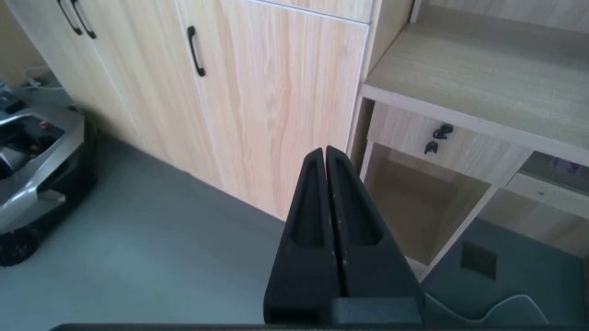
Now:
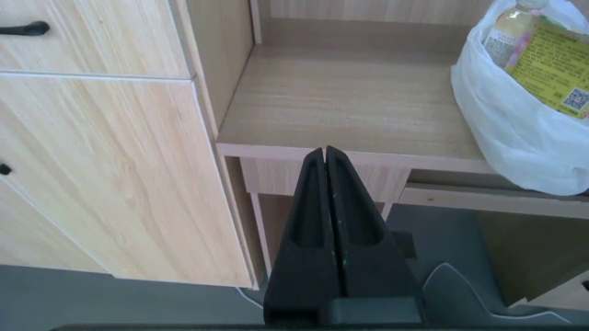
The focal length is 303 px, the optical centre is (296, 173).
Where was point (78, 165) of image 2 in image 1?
[251, 80]
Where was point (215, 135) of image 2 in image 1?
[364, 78]
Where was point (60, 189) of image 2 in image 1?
[227, 99]
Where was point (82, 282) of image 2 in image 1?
[199, 189]
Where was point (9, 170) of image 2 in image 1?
[204, 74]
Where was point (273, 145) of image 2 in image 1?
[410, 97]
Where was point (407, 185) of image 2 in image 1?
[520, 171]
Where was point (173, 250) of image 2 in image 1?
[282, 178]
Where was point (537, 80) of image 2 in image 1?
out of view
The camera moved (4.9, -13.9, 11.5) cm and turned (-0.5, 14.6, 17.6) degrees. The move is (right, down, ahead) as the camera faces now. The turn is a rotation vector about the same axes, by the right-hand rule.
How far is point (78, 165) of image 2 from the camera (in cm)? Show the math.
Match in image 1: (251, 80)
Lens distortion: small
Without the rotation = (251, 80) rotated by (0.5, -14.6, -17.6) degrees = (138, 101)
Parallax in y = 101 − 165 = -64 px
Pixels from centre = 101 − 173 = -72 px
Depth = (focal length × move down − pixels from centre × move ahead) ÷ parallax = (303 × (-13.9) − (-72) × 11.5) ÷ (-64) = (-4211.7 − (-828)) ÷ (-64) = -3383.7 ÷ (-64) = 52.9 cm
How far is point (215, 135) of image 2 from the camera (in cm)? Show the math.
Match in image 1: (364, 78)
Lens distortion: small
Without the rotation = (364, 78) rotated by (0.5, -14.6, -17.6) degrees = (255, 72)
Parallax in y = 72 − 135 = -63 px
Pixels from centre = 72 − 173 = -101 px
Depth = (focal length × move down − pixels from centre × move ahead) ÷ parallax = (303 × (-13.9) − (-101) × 11.5) ÷ (-63) = (-4211.7 − (-1161.5)) ÷ (-63) = -3050.2 ÷ (-63) = 48.4 cm
